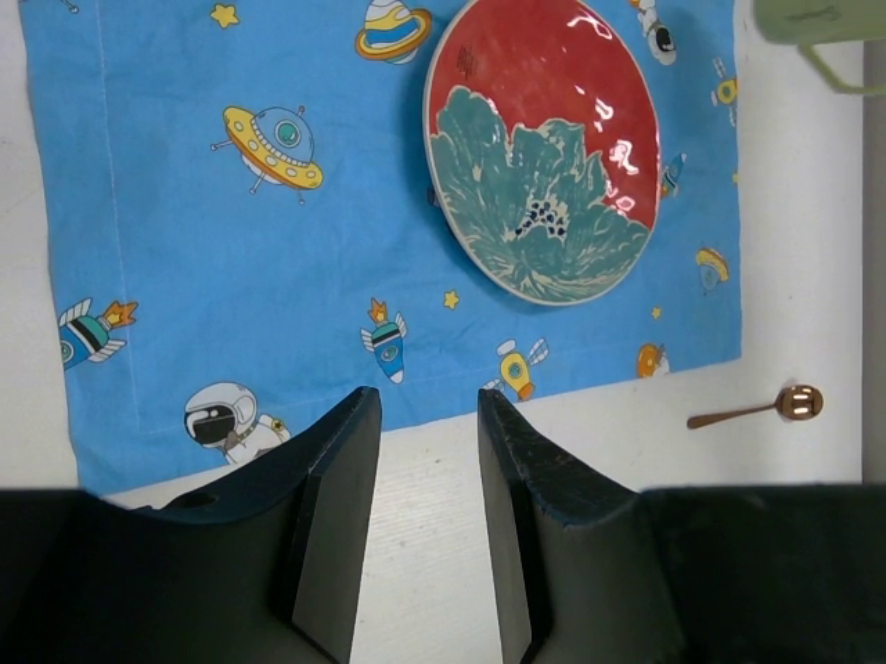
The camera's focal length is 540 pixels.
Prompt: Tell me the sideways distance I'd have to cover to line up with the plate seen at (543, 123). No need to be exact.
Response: 7cm right

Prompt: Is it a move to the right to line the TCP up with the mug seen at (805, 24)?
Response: Yes

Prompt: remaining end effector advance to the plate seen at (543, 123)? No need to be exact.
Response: Around 28cm

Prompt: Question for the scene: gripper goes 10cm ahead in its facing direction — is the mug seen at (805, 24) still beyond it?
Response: Yes

